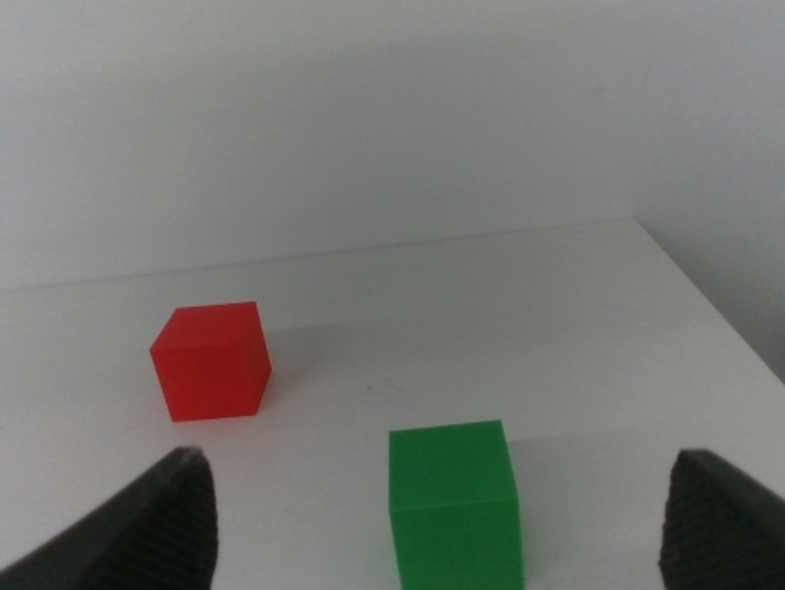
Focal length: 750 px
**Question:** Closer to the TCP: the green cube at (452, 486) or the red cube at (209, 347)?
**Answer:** the green cube

